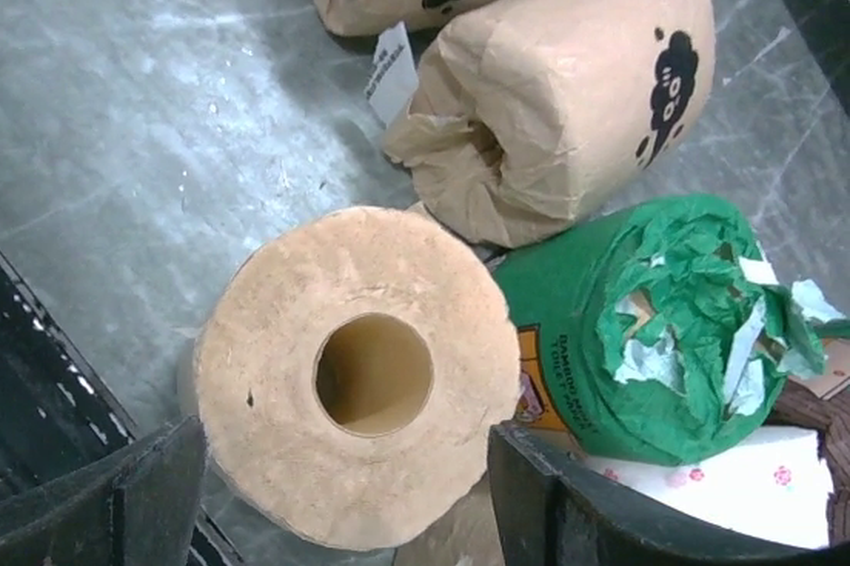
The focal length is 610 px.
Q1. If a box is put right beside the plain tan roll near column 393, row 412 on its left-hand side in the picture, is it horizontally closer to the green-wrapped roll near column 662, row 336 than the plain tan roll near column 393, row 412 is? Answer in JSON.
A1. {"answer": "no"}

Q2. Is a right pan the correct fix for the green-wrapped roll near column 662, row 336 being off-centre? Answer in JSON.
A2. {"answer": "yes"}

